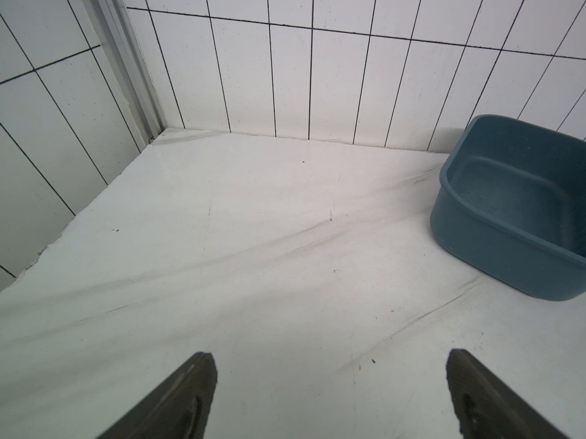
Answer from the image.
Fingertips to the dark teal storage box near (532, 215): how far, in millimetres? Roughly 345 millimetres.
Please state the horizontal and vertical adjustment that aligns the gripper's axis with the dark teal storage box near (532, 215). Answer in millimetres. 266 millimetres to the right, then 47 millimetres down.
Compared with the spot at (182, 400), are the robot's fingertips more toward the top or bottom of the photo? Top.
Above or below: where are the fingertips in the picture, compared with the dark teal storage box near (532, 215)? Below.
